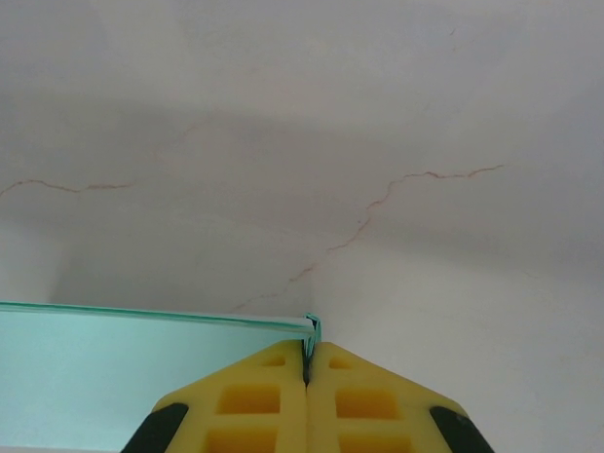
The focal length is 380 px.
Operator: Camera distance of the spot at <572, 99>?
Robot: 0.249 m
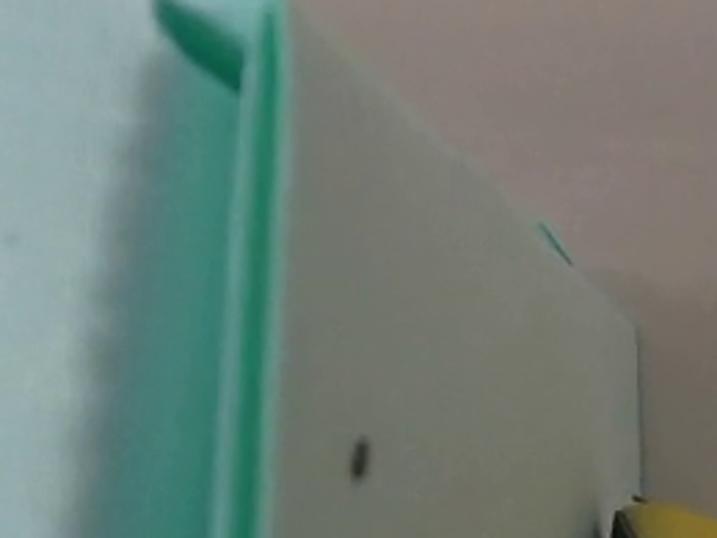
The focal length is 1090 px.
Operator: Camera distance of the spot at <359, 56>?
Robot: 0.139 m
